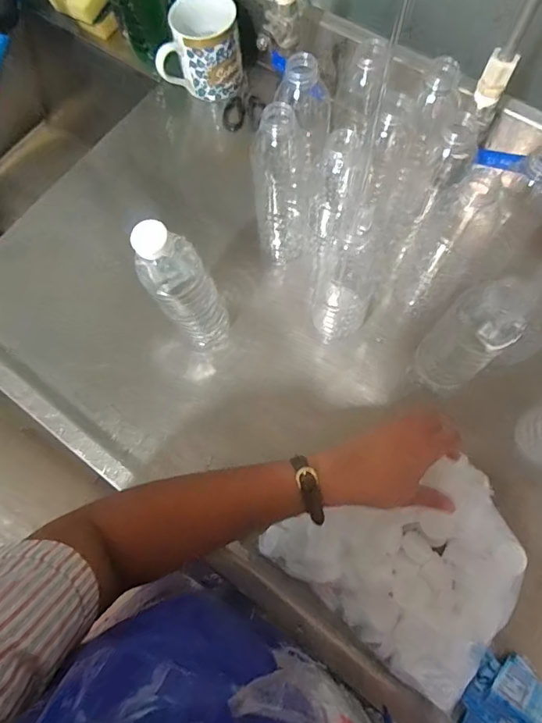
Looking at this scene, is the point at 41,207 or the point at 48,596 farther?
the point at 41,207

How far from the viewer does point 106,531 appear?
1.193 feet

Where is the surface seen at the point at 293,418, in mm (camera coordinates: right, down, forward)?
(26, 67, 536)

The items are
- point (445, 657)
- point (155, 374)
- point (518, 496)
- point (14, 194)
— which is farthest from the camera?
point (14, 194)

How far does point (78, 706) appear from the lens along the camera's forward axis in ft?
0.684

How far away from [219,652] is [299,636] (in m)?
0.208

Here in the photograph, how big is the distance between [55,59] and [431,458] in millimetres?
1089

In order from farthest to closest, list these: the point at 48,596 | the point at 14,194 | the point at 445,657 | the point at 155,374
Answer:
1. the point at 14,194
2. the point at 155,374
3. the point at 445,657
4. the point at 48,596

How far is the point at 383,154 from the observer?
1.541 feet

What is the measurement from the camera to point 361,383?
0.539 m

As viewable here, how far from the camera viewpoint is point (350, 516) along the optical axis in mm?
447

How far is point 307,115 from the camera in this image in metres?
0.456

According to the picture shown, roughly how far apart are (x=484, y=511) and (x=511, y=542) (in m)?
0.034

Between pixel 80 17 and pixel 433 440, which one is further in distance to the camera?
pixel 80 17

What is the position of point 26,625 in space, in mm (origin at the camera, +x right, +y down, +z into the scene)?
(-136, 147, 255)

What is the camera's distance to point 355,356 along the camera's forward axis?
1.803 feet

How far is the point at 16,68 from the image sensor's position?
98.4cm

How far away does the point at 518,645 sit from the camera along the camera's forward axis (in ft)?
1.498

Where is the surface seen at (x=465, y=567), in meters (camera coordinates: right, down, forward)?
(0.190, 0.200, 0.445)

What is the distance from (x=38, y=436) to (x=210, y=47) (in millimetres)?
1291

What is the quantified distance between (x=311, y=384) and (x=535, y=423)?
23.8 cm

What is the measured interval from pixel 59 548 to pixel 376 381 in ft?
1.198

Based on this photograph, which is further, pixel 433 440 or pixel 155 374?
pixel 155 374
